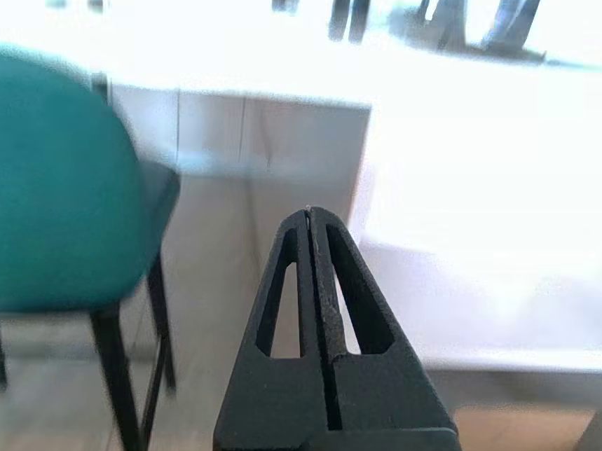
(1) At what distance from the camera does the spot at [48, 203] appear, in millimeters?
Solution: 434 millimeters, roughly.
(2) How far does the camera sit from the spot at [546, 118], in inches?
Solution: The depth is 20.4 inches.
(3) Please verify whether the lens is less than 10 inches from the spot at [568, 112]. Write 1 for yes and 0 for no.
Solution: 0
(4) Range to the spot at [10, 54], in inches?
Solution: 13.7 inches or so.
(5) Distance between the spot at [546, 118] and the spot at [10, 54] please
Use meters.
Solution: Just about 0.530 meters.
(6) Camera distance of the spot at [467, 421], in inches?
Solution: It's roughly 29.7 inches from the lens.
